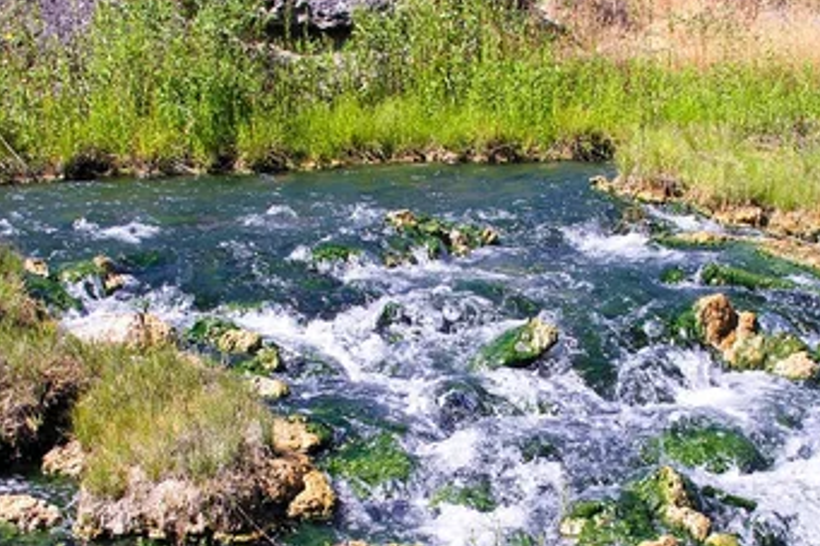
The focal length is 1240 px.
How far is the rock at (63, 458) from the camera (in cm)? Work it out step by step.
Edge pixels: (42, 458), (85, 458)
Actual size ≈ 29.5 cm
Size in pixels = 85 - 42 = 43 px
Depth = focal length × actual size / size in pixels = 1240 × 29.5 / 43 = 850.7 cm
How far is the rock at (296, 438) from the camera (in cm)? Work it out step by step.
Edge pixels: (271, 432), (328, 441)
Actual size ≈ 41.2 cm
Size in pixels = √((328 - 271)² + (441 - 432)²) = 58 px
Depth = focal length × actual size / size in pixels = 1240 × 41.2 / 58 = 880.8 cm
